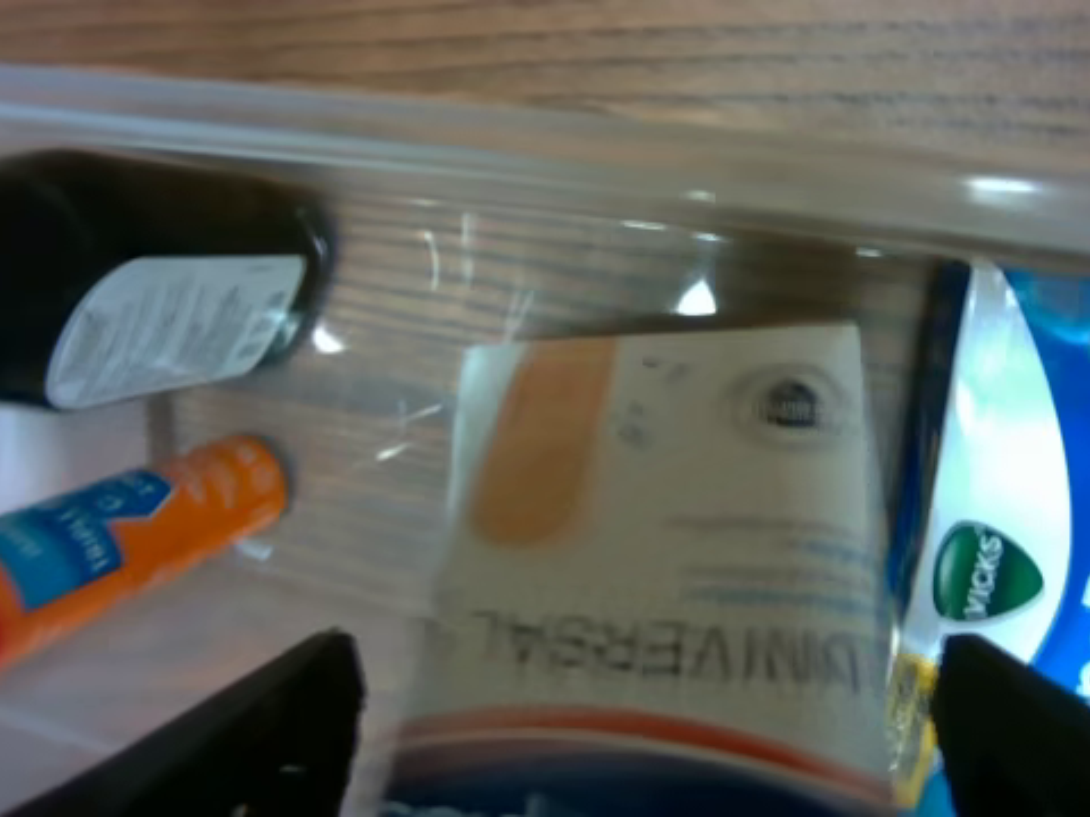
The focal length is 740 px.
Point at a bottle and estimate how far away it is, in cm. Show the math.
Location: (121, 273)
Opposite edges: (124, 157), (124, 398)
Size in the image = 398 − 157 = 241 px
Physical size ≈ 4.7 cm
Depth = focal length × physical size / size in the image = 740 × 4.7 / 241 = 14.4 cm
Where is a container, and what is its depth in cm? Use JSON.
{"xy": [539, 223], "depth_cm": 17.7}
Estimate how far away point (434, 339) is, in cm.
19.0
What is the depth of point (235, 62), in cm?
18.5
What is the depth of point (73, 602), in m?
0.148
